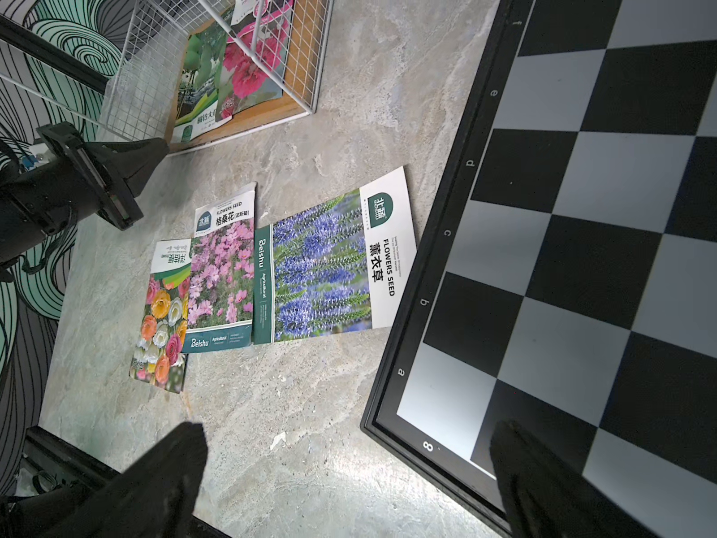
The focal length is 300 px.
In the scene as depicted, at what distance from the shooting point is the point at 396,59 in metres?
0.264

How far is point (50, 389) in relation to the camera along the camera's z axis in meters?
0.536

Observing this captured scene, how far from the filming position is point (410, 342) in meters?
0.176

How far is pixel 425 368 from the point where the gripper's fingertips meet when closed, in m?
0.084

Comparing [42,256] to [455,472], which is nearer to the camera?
[455,472]

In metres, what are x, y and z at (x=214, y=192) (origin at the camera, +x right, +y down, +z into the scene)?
(-0.181, -0.090, 0.369)

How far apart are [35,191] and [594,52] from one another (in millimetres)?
447

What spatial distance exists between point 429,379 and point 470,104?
0.496 feet

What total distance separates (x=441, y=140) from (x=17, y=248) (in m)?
0.400

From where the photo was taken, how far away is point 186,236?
388 millimetres

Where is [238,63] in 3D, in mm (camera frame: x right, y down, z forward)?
(-150, -239, 365)

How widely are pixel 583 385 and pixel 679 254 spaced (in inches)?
2.45

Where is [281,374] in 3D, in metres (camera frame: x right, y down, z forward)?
(-0.069, 0.087, 0.265)

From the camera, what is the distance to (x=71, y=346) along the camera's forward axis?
522 mm

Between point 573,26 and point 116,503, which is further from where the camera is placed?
point 573,26

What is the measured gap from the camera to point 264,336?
0.928 ft

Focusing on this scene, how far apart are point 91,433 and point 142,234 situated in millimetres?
284

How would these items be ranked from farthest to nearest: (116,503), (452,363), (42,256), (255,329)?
(42,256)
(255,329)
(452,363)
(116,503)

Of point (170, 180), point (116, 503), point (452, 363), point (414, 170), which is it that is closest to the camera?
point (116, 503)

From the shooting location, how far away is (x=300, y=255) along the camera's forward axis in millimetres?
278

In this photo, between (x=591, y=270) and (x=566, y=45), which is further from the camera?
(x=566, y=45)

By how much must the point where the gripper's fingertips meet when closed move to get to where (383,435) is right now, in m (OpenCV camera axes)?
(0.018, 0.037, 0.075)

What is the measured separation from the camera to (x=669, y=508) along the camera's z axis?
0.393ft

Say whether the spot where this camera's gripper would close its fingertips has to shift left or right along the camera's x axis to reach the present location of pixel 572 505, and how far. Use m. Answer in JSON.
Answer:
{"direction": "right", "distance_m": 0.052}

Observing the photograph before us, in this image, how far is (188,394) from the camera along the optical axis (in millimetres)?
322

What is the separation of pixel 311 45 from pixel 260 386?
320 mm

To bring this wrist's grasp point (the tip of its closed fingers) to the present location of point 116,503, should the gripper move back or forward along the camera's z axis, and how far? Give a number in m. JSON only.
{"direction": "back", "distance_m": 0.033}
